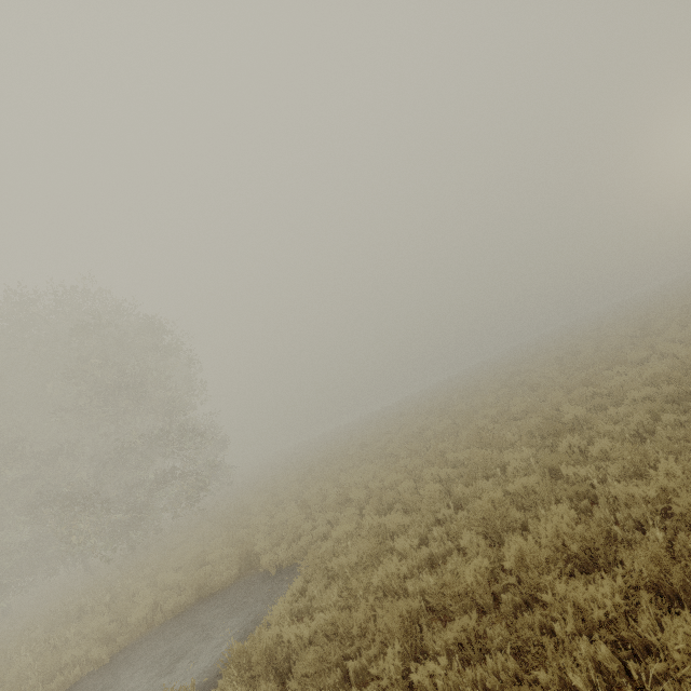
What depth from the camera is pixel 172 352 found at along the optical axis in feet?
70.9

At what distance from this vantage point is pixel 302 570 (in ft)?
26.3

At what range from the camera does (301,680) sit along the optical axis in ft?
15.0

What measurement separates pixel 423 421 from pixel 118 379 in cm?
1818

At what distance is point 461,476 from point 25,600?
2865cm

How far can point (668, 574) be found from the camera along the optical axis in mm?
3795

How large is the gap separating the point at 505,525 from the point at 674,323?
1558 centimetres

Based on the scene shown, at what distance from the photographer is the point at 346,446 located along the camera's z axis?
2614cm

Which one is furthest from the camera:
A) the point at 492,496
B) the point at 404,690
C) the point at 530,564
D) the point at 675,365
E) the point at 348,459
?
the point at 348,459

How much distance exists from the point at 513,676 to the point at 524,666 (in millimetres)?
169

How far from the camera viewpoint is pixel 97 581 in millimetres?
15758

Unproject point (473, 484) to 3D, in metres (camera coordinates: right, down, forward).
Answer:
(3.05, 3.31, 8.23)

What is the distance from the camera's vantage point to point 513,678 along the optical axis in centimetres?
366

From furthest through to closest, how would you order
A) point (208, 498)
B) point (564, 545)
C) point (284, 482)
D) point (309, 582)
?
point (208, 498), point (284, 482), point (309, 582), point (564, 545)

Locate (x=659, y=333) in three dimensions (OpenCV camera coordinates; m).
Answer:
(14.64, -0.58, 16.12)

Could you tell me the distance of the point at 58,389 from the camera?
18.4 m

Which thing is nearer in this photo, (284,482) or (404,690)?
(404,690)

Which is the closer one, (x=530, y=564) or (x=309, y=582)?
(x=530, y=564)

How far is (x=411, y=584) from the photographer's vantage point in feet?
19.5

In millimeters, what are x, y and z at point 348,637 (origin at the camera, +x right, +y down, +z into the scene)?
(41, 4441, 5254)

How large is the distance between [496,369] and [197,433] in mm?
24944

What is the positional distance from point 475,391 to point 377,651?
2063 centimetres

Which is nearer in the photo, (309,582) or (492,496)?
(492,496)
